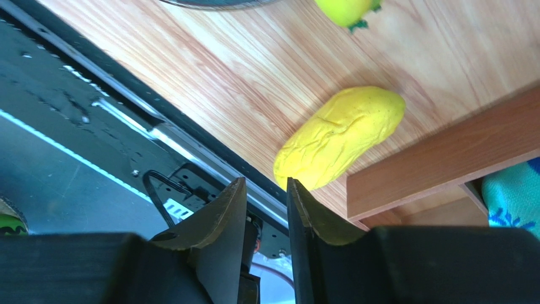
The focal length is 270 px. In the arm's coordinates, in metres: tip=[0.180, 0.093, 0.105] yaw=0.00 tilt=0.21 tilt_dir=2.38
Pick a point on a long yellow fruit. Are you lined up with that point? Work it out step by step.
Long yellow fruit: pixel (357, 119)
Where the gripper would land: (284, 94)
Offset right in the picture ≈ 0.052 m
Offset up in the picture ≈ 0.007 m (as if seen from straight overhead; perspective puts the point's pixel below the landing spot)
Picture right, in the arm's axes = (cos(yaw), sin(yaw)) = (cos(0.00), sin(0.00)) = (1.000, 0.000)
Picture up, in the arm's axes = (-sin(yaw), cos(yaw)) = (0.000, 1.000)
Move = offset right × picture right + offset up × picture up = 0.052 × (1.000, 0.000) + 0.007 × (0.000, 1.000) = (0.052, 0.007) m
Target = tip + move = (0.180, 0.093) + (0.052, 0.007) = (0.232, 0.100) m
Length of the move = √(0.052² + 0.007²) = 0.052 m
Lined up (within 0.02 m)? 0.052 ≥ 0.02, so no
